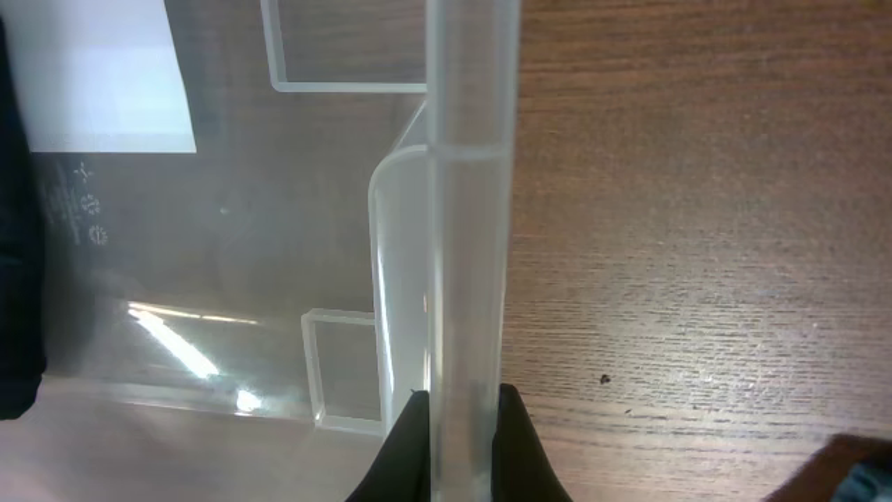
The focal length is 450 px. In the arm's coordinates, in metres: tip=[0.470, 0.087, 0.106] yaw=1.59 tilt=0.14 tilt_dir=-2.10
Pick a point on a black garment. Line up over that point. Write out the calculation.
Black garment: at (22, 360)
Spot straight below the gripper: (474, 240)
Gap right in the image ≈ -0.237 m
Gap up in the image ≈ -0.072 m
Image right, in the arm's axes = (cos(yaw), sin(yaw)) = (cos(1.59), sin(1.59)) = (-0.019, 1.000)
Image up, in the arm's axes = (-sin(yaw), cos(yaw)) = (-1.000, -0.019)
Move = gap right * image right + gap up * image up = -0.237 * (-0.019, 1.000) + (-0.072) * (-1.000, -0.019) = (0.077, -0.236) m
Goal = tip + move = (0.470, 0.087) + (0.077, -0.236) = (0.547, -0.149) m
Length of the move = sqrt(0.077^2 + (-0.236)^2) = 0.248 m
Lined up already (within 0.02 m)? 0.248 >= 0.02, so no
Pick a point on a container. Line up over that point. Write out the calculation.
Container: at (276, 218)
Spot straight below the gripper: (474, 240)
Gap right in the image ≈ -0.092 m
Gap up in the image ≈ 0.007 m
Image right, in the arm's axes = (cos(yaw), sin(yaw)) = (cos(1.59), sin(1.59)) = (-0.019, 1.000)
Image up, in the arm's axes = (-sin(yaw), cos(yaw)) = (-1.000, -0.019)
Move = gap right * image right + gap up * image up = -0.092 * (-0.019, 1.000) + 0.007 * (-1.000, -0.019) = (-0.005, -0.092) m
Goal = tip + move = (0.470, 0.087) + (-0.005, -0.092) = (0.465, -0.005) m
Length of the move = sqrt((-0.005)^2 + (-0.092)^2) = 0.092 m
Lined up already (within 0.02 m)? 0.092 >= 0.02, so no
